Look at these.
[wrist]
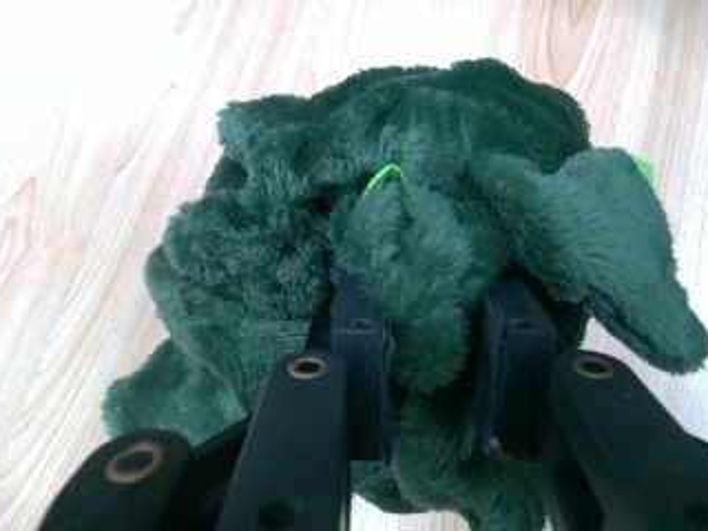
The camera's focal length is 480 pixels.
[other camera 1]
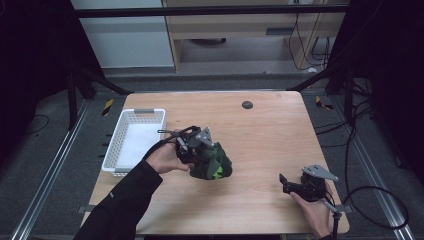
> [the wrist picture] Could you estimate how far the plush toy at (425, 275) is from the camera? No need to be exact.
82 mm
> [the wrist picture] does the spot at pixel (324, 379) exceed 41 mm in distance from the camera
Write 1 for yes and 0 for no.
1
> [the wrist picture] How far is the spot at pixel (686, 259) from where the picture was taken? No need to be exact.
224 mm
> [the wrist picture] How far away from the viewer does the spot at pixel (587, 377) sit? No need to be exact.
67 mm
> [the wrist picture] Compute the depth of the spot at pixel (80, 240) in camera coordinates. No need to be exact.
270 mm
